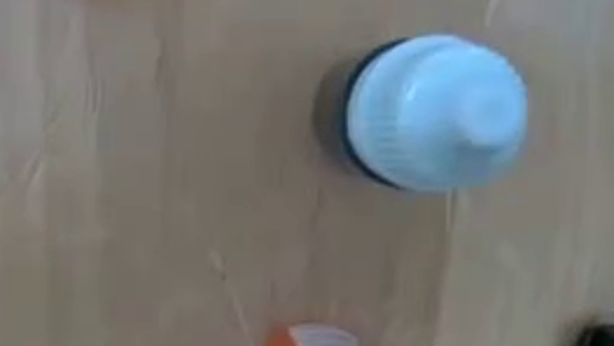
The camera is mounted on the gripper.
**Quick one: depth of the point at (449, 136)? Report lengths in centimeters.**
roughly 7.9 centimeters

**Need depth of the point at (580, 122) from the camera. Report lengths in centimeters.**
roughly 12.6 centimeters

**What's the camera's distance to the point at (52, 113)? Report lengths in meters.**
roughly 0.112 meters

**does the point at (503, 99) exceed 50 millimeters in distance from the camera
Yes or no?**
yes

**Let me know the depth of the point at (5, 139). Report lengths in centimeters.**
roughly 11.2 centimeters

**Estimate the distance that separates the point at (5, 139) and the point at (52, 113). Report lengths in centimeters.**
roughly 0.8 centimeters

